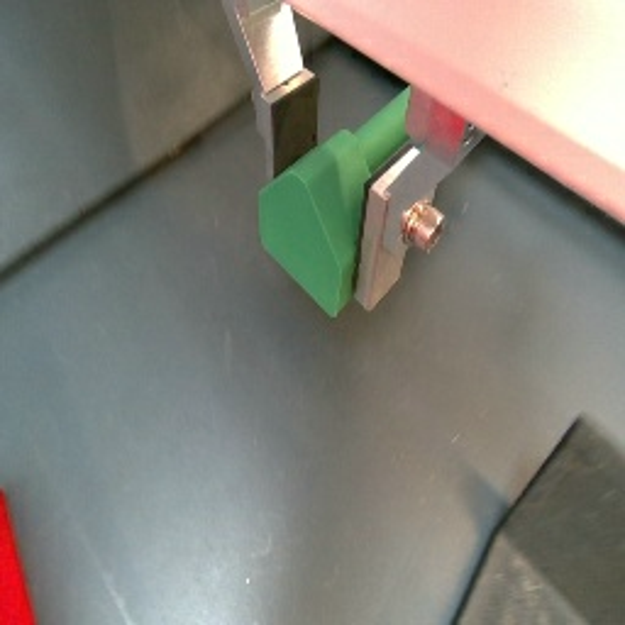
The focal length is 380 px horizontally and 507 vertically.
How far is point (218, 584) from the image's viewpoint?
129mm

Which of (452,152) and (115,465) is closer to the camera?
(452,152)

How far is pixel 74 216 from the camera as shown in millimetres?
186

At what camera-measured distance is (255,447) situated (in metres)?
0.15

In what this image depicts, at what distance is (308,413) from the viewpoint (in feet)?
0.51

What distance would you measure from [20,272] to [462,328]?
209 mm

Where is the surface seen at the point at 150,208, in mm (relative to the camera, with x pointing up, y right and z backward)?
(42, -81, -200)

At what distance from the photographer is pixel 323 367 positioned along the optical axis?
16.5cm

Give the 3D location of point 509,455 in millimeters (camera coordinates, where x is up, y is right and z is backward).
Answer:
(-42, 82, -152)

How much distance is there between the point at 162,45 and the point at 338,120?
0.10 m

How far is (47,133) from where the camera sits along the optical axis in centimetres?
17.6

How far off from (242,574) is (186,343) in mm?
75

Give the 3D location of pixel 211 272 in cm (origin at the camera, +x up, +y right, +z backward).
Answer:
(1.5, -4.5, -18.4)

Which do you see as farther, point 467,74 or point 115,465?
point 115,465

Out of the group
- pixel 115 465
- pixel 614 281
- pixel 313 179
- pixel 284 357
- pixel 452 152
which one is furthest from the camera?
pixel 614 281

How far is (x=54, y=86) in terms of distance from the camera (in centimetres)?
17.7

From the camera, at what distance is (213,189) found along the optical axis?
0.684 feet

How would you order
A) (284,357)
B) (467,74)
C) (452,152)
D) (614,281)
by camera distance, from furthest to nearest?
(614,281), (284,357), (452,152), (467,74)

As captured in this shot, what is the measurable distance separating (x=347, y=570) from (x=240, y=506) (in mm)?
42

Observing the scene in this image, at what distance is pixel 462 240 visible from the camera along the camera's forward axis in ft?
0.66

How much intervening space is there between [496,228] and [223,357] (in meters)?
0.15

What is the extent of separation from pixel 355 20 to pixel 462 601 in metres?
0.14

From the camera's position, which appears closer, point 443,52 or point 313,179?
point 443,52
